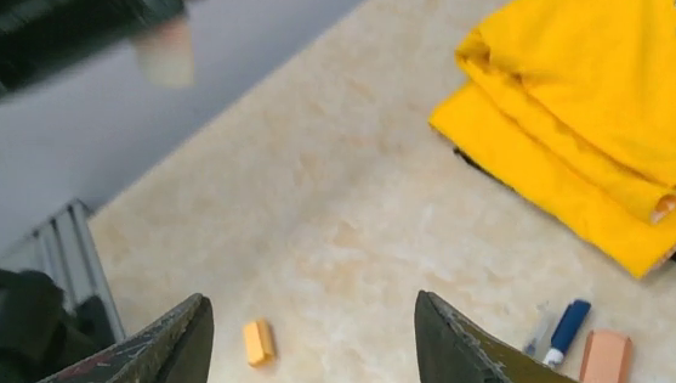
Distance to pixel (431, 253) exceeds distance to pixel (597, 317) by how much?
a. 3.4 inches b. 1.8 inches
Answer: a
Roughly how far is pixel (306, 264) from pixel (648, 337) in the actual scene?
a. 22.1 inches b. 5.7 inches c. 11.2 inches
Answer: c
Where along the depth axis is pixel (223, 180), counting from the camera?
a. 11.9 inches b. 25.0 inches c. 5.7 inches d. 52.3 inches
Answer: b
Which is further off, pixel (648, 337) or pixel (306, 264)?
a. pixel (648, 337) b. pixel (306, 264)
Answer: b
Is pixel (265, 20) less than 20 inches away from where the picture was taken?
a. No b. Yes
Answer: a
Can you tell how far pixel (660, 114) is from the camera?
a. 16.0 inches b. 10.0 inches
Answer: a
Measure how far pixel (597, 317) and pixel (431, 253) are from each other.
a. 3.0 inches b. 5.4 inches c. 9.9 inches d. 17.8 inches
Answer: b
